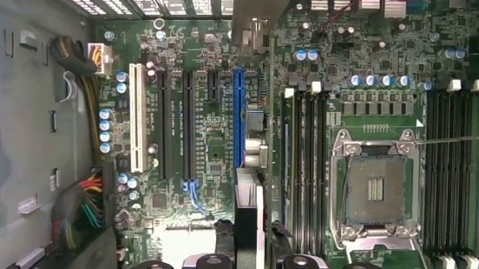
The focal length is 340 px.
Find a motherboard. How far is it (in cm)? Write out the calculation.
Position in the image: (344, 97)
Endpoints: (105, 158), (476, 150)
Span in pixels = sqrt((476 - 105)**2 + (158 - 150)**2) = 371 px
Real span ~ 31.3 cm
Depth = focal length * real span / span in pixels = 340 * 31.3 / 371 = 28.7 cm
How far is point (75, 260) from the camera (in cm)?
20.0
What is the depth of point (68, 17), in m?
0.243
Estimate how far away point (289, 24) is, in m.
0.281
